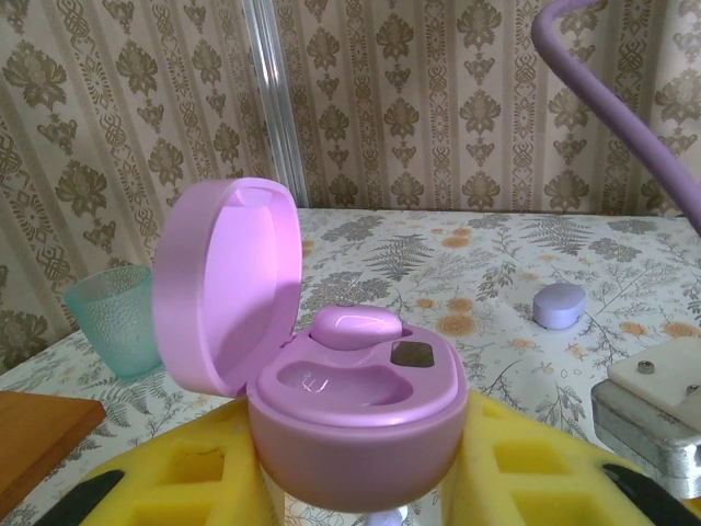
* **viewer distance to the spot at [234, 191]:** 0.08 m
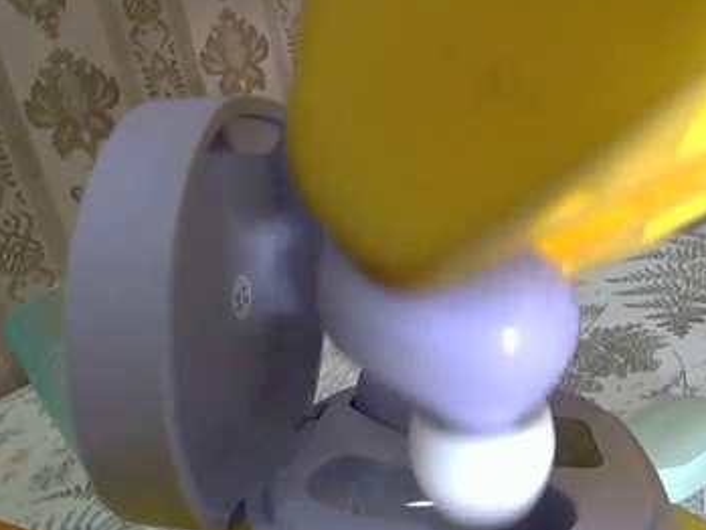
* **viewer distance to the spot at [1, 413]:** 0.52 m
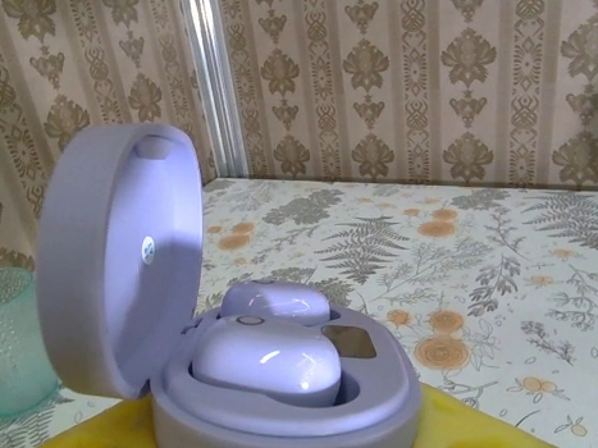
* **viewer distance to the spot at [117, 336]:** 0.07 m
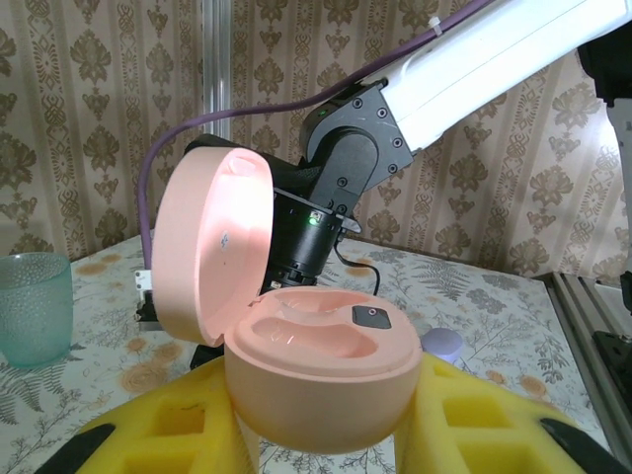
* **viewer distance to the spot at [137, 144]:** 0.68 m
